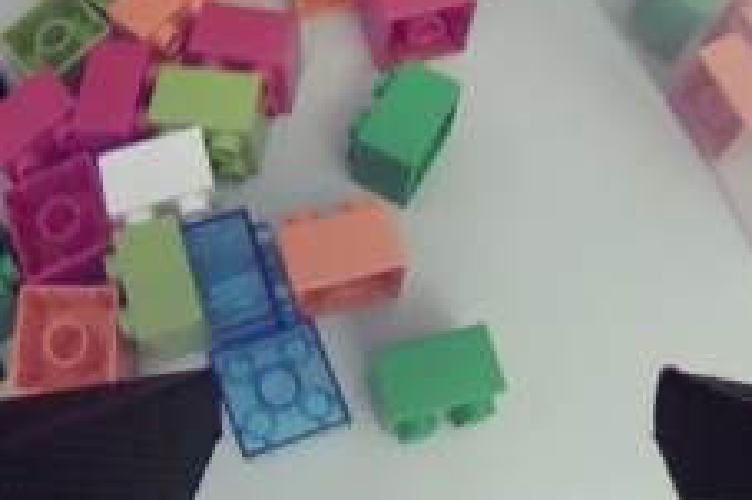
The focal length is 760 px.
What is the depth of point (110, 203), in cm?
19.4
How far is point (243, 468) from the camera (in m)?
0.20
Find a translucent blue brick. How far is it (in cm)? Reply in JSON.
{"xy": [283, 395], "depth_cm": 19.3}
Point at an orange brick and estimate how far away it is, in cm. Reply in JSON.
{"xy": [339, 250], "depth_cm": 19.7}
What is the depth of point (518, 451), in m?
0.21
